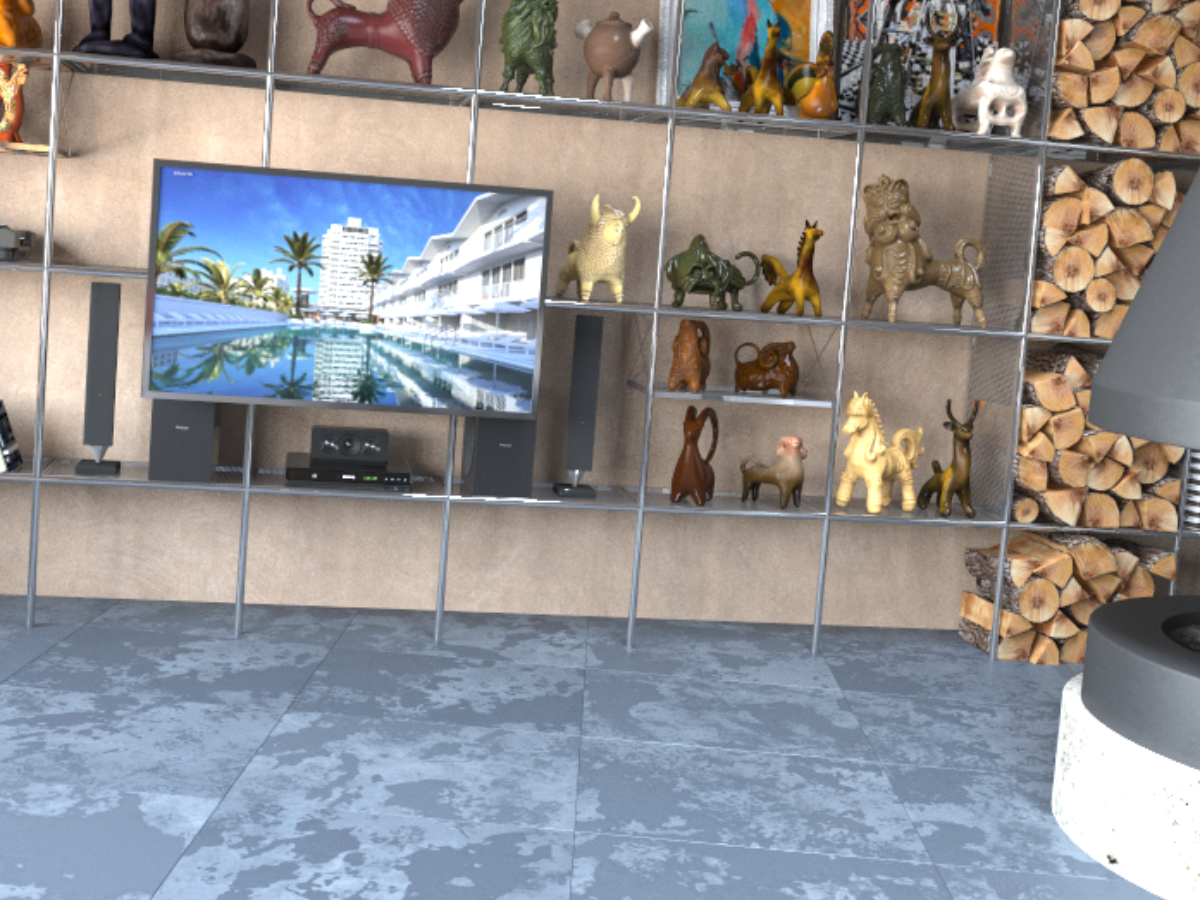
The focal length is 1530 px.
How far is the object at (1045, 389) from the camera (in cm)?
469.7
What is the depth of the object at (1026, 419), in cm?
471.2
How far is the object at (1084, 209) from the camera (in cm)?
468.6
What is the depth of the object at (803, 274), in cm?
459.0
